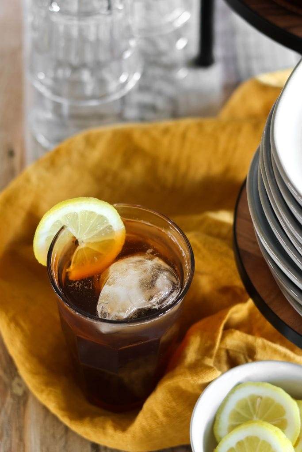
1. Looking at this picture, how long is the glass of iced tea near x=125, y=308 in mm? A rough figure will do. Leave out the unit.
123
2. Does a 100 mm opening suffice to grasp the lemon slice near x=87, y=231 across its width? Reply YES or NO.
YES
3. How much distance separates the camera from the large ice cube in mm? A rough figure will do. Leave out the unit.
571
